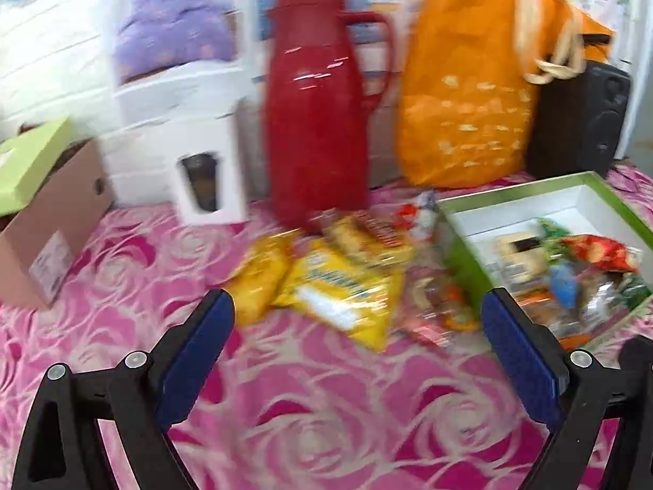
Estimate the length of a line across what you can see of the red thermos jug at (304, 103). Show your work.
Real size: about 12.4 cm
Opposite edges: (264, 101), (375, 109)
Apparent size = sqrt((375 - 264)^2 + (109 - 101)^2) = 111 px
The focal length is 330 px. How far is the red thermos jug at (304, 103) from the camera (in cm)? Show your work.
Depth = focal length * real size / apparent size = 330 * 12.4 / 111 = 36.9 cm
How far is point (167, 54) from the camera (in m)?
0.35
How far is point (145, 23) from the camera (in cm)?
31.8
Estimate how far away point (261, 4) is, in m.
0.35
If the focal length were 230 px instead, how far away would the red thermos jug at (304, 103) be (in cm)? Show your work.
Depth = focal length * real size / apparent size = 230 * 12.4 / 111 = 25.7 cm
